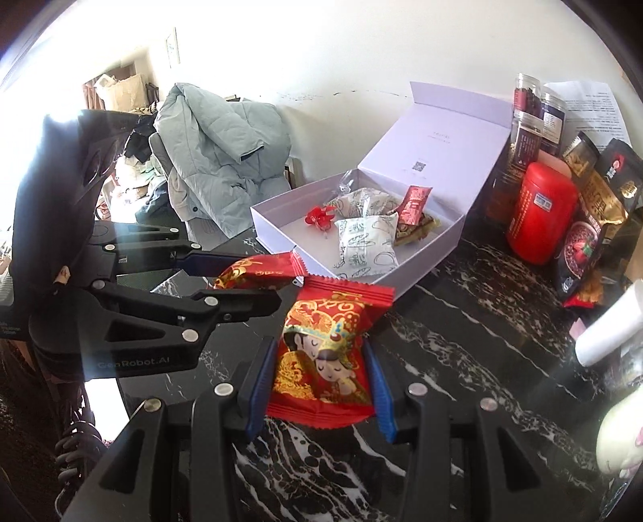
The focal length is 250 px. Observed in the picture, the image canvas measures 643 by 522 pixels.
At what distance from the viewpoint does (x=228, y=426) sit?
6.4cm

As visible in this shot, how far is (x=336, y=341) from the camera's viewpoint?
104 millimetres

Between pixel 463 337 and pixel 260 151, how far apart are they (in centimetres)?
84.4

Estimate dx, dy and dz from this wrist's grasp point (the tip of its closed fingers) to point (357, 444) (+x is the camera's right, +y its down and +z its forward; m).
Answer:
(0.031, 0.104, 0.043)

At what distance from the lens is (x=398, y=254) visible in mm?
328

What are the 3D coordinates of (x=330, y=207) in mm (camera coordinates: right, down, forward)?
(17, -106, 361)

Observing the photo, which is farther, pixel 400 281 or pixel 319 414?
pixel 400 281

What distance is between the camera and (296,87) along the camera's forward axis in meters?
0.70

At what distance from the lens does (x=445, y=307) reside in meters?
0.26

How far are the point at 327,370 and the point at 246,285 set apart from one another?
7.7 centimetres

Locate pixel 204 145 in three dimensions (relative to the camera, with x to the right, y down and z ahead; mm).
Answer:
(-386, -447, 679)

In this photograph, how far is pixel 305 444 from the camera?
17.6 centimetres

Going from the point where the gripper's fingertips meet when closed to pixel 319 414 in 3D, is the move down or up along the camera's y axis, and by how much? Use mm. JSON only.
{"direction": "down", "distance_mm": 21}

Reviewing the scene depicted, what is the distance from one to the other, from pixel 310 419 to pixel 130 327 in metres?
0.09

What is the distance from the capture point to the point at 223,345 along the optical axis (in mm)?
252

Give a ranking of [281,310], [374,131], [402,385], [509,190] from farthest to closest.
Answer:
[374,131] > [509,190] > [281,310] > [402,385]

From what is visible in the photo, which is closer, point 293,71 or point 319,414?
point 319,414

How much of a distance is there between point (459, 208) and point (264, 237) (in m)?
0.29

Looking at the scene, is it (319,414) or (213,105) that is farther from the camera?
(213,105)

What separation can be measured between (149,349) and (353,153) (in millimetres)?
801

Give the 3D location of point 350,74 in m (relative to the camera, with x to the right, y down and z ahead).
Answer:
(0.093, -0.600, 0.542)

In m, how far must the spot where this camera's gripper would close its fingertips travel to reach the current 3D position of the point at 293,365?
0.02

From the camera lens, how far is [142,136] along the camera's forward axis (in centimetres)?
141.5

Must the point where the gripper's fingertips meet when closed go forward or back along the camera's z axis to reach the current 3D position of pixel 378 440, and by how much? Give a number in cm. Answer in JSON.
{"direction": "forward", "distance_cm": 4.4}

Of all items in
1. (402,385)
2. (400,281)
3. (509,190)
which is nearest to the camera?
(402,385)

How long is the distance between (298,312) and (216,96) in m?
0.96

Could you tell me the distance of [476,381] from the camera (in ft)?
0.64
